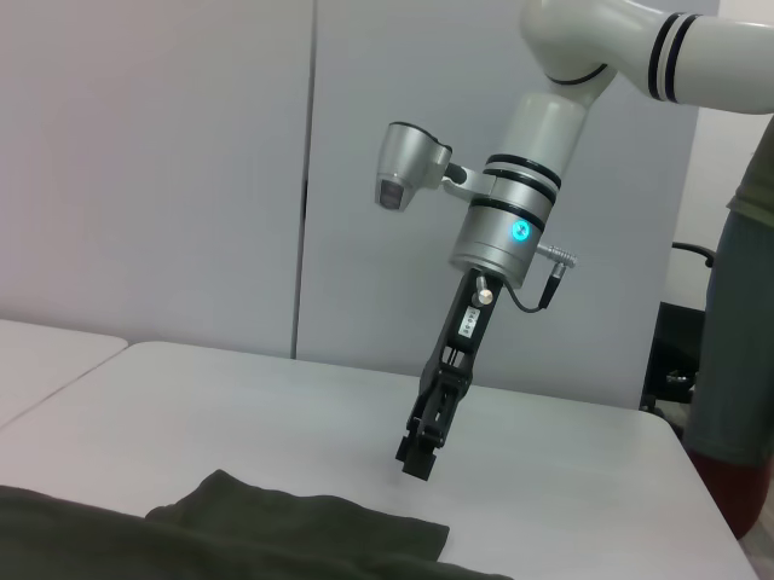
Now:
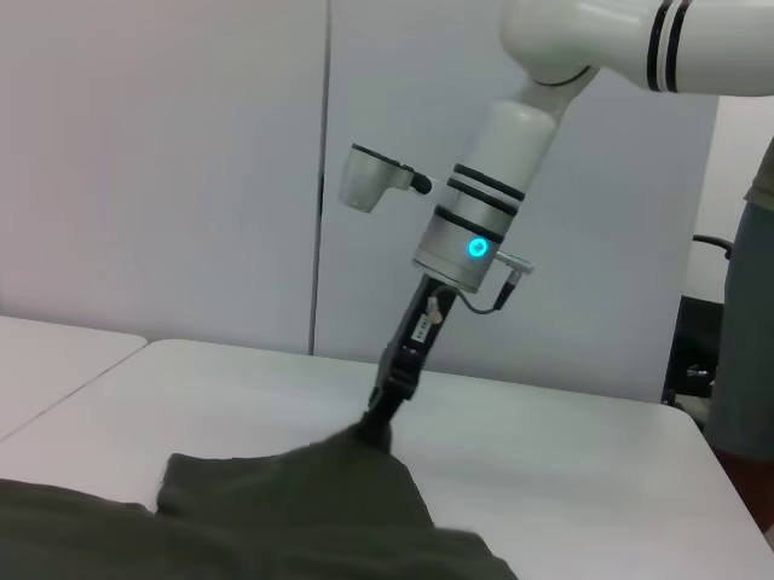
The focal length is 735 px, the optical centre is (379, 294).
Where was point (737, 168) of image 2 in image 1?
[716, 176]
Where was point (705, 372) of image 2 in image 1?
[685, 378]
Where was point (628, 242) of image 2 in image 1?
[609, 247]
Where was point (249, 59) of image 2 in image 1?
[234, 61]
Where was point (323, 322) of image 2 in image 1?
[306, 325]
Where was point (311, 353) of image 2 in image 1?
[294, 357]
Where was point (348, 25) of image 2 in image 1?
[334, 29]
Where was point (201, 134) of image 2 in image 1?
[185, 136]
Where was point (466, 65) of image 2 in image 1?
[450, 71]
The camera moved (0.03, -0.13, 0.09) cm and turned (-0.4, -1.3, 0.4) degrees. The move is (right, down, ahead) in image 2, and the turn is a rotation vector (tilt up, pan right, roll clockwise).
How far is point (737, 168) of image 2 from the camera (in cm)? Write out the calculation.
Match in image 1: (716, 176)
Lens distortion: small
With the camera's turn undone = (716, 176) rotated by (0.4, 1.3, -0.4) degrees = (736, 167)
Parallax in x = 736 − 737 = -1 px, too small to triangulate
Depth by eye ≈ 220.6 cm
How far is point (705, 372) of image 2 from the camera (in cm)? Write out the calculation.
Match in image 1: (685, 378)
Lens distortion: small
With the camera's turn undone = (685, 378) rotated by (0.4, 1.3, -0.4) degrees = (705, 371)
Parallax in y = 371 − 372 = -1 px, too small to triangulate
Depth by eye ≈ 207.5 cm
